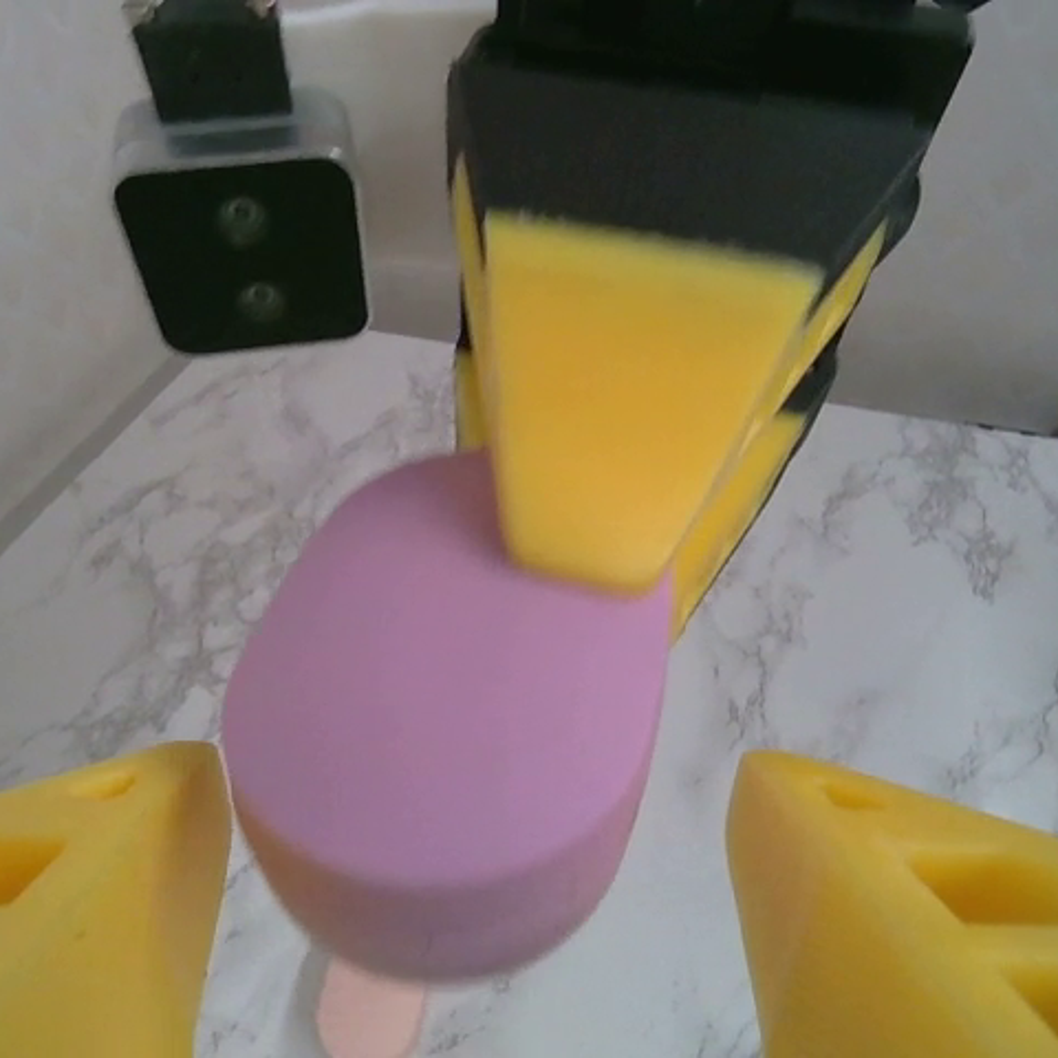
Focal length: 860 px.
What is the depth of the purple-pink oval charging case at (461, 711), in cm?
7.7
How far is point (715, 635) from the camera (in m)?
0.494
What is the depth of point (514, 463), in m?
0.088
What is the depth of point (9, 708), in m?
0.467
